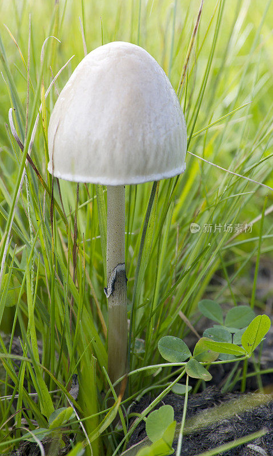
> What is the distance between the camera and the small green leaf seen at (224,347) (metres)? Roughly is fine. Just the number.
0.18
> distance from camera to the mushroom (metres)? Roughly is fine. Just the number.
0.16
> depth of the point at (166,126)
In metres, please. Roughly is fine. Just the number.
0.16
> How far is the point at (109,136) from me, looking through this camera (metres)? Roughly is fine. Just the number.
0.16
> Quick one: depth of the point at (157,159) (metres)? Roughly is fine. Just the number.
0.16
